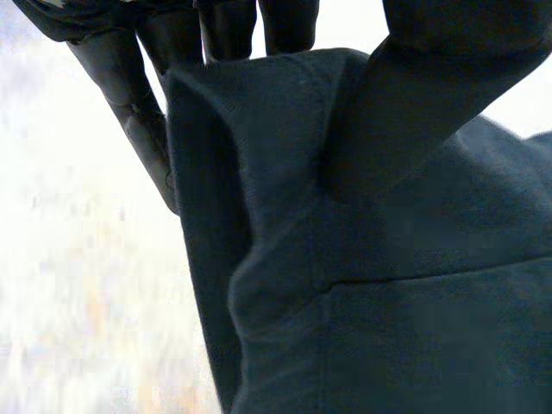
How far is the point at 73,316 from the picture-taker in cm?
53.1

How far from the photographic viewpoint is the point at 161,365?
51.7 centimetres

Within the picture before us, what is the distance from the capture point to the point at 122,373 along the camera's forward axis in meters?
0.509

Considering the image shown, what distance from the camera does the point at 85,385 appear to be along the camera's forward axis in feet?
1.631

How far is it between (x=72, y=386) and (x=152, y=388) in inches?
4.51

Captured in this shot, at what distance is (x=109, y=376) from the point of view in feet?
1.661

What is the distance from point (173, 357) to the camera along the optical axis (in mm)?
524

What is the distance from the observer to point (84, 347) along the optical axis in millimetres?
517

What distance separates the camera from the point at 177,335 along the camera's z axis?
1.763 feet

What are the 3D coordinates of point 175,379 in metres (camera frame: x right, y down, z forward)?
(-0.154, 0.258, 0.511)

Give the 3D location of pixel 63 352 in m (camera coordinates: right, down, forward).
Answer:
(-0.325, 0.217, 0.511)

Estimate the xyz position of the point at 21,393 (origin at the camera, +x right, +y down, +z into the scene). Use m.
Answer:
(-0.367, 0.265, 0.484)

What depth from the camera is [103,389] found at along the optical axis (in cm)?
49.7
